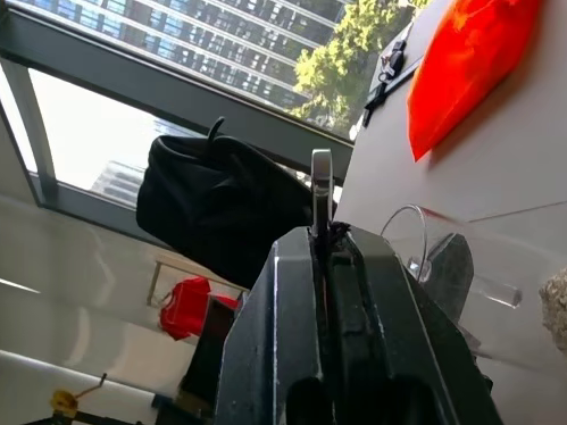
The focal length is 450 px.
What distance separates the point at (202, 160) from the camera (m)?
About 0.986 m.
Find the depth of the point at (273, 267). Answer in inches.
I'd say 3.0 in.
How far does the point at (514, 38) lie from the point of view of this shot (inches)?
I'd estimate 15.6 in.
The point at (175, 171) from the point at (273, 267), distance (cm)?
I'd say 94.1 cm.
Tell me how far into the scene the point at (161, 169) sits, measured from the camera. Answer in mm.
996 mm or so.
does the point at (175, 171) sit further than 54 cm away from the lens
Yes
